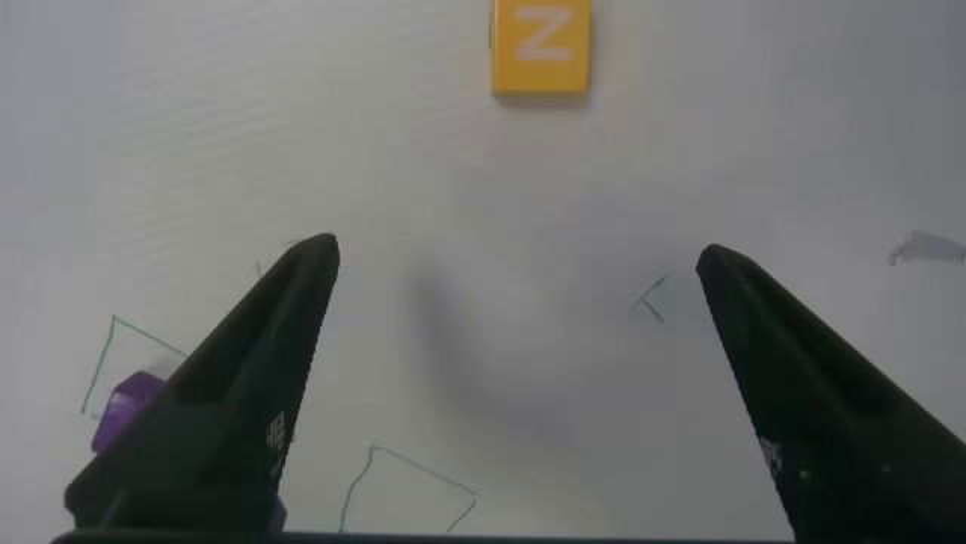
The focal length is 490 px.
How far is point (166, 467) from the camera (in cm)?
6.6
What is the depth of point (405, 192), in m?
0.174
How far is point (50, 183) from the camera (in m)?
0.169
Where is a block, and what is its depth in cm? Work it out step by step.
Location: (541, 27)
Edges: (492, 47), (589, 47)
Apparent span = 589 − 492 = 97 px
True span ≈ 2.9 cm
Depth = focal length × true span ÷ apparent span = 490 × 2.9 ÷ 97 = 14.6 cm
